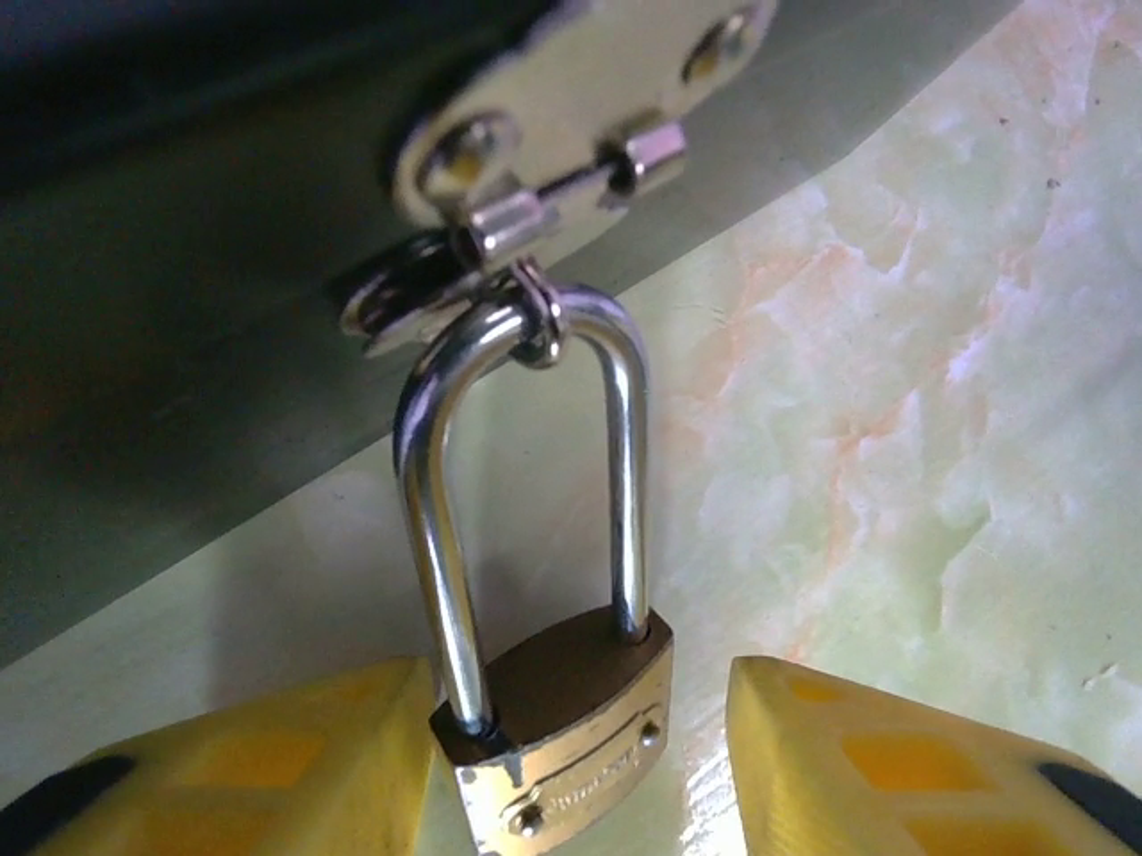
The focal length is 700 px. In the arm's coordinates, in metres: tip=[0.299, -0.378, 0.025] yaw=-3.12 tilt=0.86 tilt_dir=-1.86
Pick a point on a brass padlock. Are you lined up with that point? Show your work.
Brass padlock: at (562, 716)
Spot straight below the gripper: (579, 646)
Error right in the picture ~ -0.008 m
Error up in the picture ~ -0.008 m
Picture right, in the arm's axes = (cos(yaw), sin(yaw)) = (cos(-3.12), sin(-3.12)) = (-1.000, -0.022)
Picture up, in the arm's axes = (-sin(yaw), cos(yaw)) = (0.022, -1.000)
Move = error right * picture right + error up * picture up = -0.008 * (-1.000, -0.022) + (-0.008) * (0.022, -1.000) = (0.008, 0.008) m
New position = tip + move = (0.299, -0.378) + (0.008, 0.008) = (0.307, -0.370) m
Length of the move = sqrt(0.008**2 + 0.008**2) = 0.011 m
Lined up (within 0.02 m)? 0.011 < 0.02, so yes
